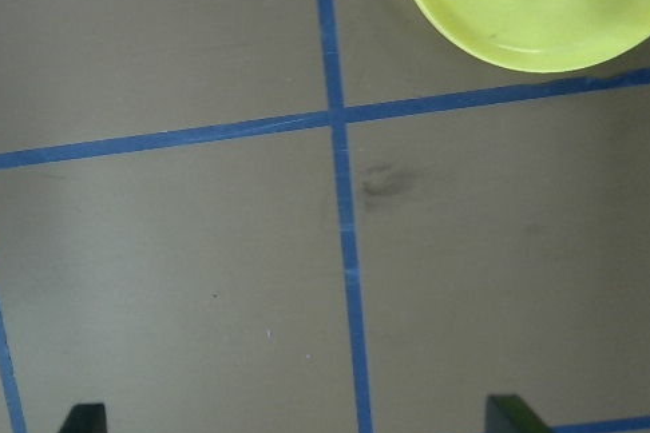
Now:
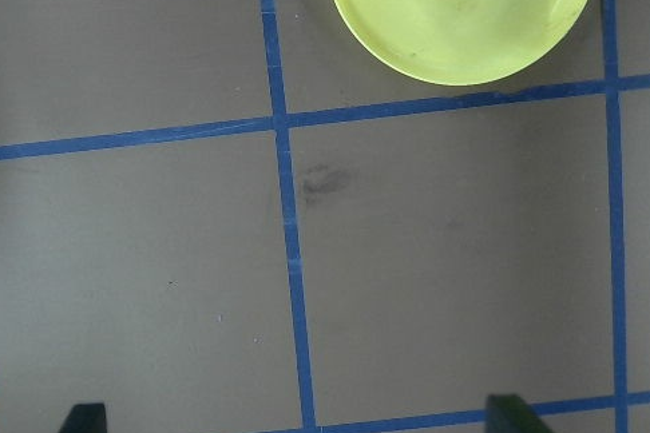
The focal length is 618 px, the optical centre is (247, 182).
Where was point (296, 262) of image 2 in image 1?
[353, 272]
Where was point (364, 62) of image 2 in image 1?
[435, 45]
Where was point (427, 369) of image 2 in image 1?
[499, 385]
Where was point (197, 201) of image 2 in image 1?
[243, 206]
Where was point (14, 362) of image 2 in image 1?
[47, 381]
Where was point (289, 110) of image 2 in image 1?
[347, 103]
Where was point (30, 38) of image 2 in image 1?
[49, 26]
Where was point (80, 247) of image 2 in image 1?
[115, 259]
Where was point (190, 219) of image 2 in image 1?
[236, 227]
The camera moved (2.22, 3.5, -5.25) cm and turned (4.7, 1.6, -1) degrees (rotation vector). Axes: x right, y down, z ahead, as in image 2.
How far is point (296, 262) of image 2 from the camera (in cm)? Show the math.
In image 1: (353, 272)
Lens distortion: small
Corrected for the turn = (353, 272) rotated by (-4.7, -1.6, 1) degrees = (335, 326)
Parallax in y = 326 − 262 = 64 px
Pixels from centre = 326 − 182 = 144 px
Depth = (focal length × move down − pixels from centre × move ahead) ÷ parallax = (618 × 3.5 − 144 × (-5.25)) ÷ 64 = (2163 − (-756)) ÷ 64 = 2919 ÷ 64 = 45.6 cm
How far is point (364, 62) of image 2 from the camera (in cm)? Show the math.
In image 1: (435, 45)
Lens distortion: small
Corrected for the turn = (435, 45) rotated by (-4.7, -1.6, 1) degrees = (416, 101)
Parallax in x = 416 − 364 = 52 px
Pixels from centre = 416 − 247 = 169 px
Depth = (focal length × move right − pixels from centre × move ahead) ÷ parallax = (618 × 2.22 − 169 × (-5.25)) ÷ 52 = (1371.96 − (-887.25)) ÷ 52 = 2259.21 ÷ 52 = 43.4 cm
